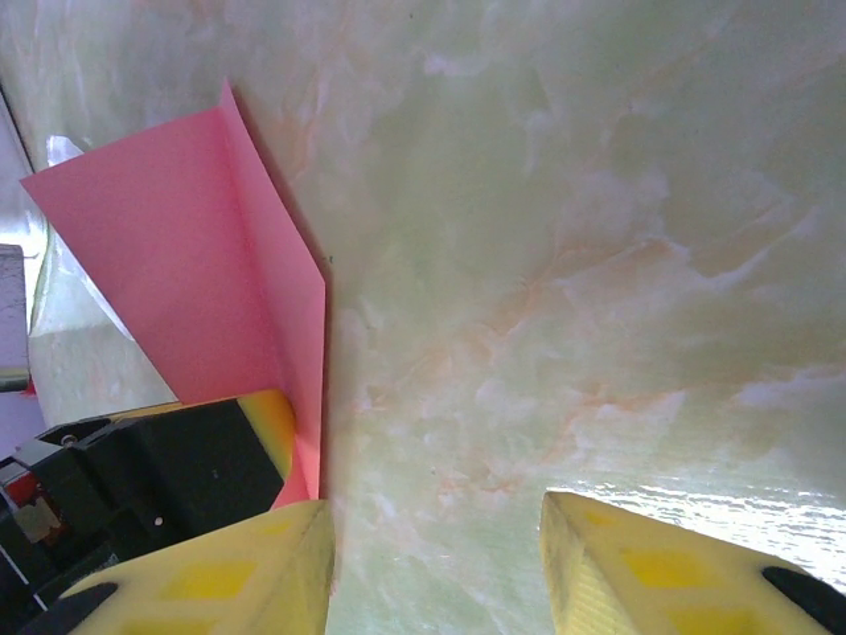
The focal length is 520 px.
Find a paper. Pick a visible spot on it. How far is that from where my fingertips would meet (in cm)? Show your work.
Where the fingertips would meet: at (436, 520), depth ~ 9.3 cm
Paper: at (172, 214), depth ~ 19.9 cm
Ahead = object depth - fingertip depth = 19.9 - 9.3 = 10.6 cm
Right of the fingertips ~ -10.1 cm
Down from the fingertips ~ -7.7 cm
Straight-line distance = sqrt(ahead**2 + right**2 + down**2) = sqrt(10.6**2 + (-10.1)**2 + (-7.7)**2) = 16.5 cm
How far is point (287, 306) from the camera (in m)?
0.20
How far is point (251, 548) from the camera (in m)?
0.07
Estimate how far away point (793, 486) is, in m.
0.10
